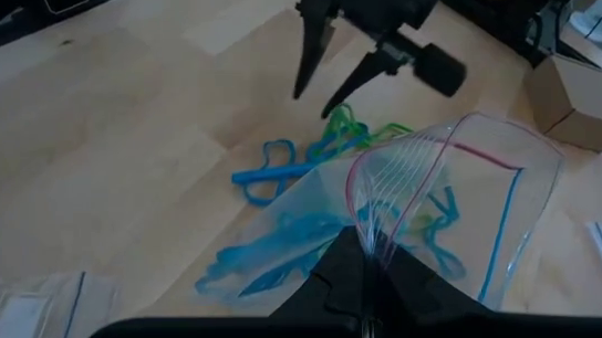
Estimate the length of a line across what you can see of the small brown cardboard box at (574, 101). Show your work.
True size ≈ 14.1 cm
Edges: (551, 57), (601, 151)
Size in the image = √((601 − 551)² + (151 − 57)²) = 106 px
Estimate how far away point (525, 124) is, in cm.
46.8
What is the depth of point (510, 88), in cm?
49.9
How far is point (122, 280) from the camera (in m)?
0.239
